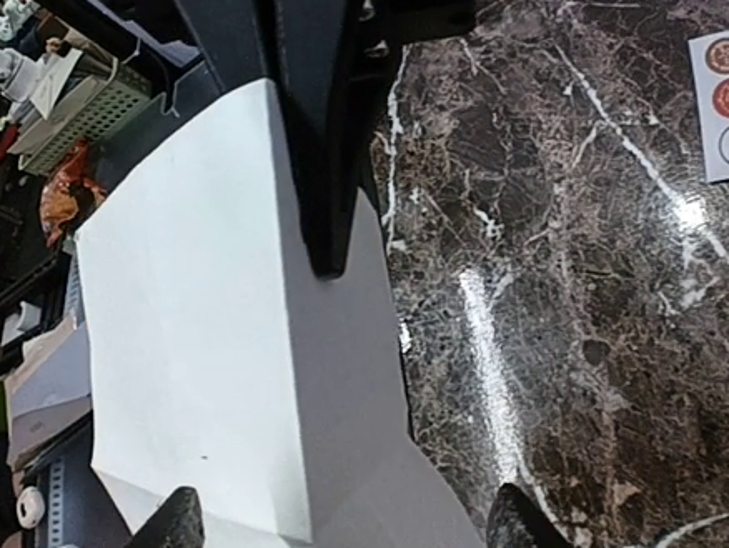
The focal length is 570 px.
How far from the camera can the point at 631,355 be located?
1.001 feet

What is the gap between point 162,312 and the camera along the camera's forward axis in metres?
0.14

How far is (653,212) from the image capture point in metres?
0.32

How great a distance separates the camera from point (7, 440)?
826 millimetres

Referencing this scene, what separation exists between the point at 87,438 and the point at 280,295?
58.7 centimetres

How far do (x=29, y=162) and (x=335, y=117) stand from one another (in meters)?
0.87

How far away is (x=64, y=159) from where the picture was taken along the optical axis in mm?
782

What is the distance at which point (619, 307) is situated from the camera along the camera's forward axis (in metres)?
0.32

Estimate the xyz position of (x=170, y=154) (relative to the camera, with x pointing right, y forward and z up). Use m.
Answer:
(-0.048, 0.133, 0.029)

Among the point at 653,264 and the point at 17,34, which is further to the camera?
the point at 17,34

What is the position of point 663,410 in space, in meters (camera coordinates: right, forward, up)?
(0.166, 0.284, -0.078)

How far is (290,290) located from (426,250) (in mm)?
307

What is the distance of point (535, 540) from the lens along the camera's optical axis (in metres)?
0.08

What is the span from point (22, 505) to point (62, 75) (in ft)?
1.93

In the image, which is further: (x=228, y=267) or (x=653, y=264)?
(x=653, y=264)

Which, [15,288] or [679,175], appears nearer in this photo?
[679,175]

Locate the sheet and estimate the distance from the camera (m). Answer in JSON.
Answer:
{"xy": [210, 323], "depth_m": 0.126}

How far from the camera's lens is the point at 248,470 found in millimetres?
114
